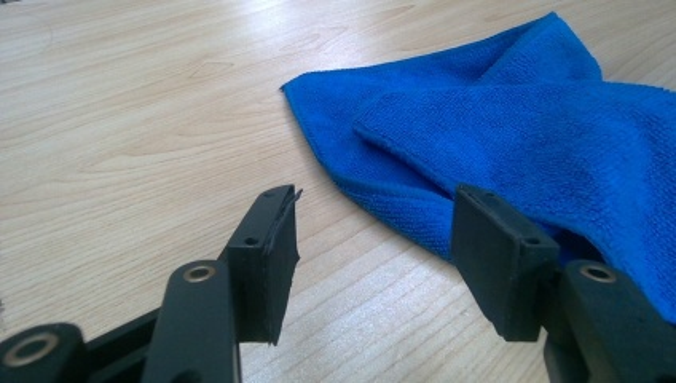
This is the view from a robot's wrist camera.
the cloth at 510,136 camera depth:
184 millimeters
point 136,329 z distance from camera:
62 millimeters
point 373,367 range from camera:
132 millimeters
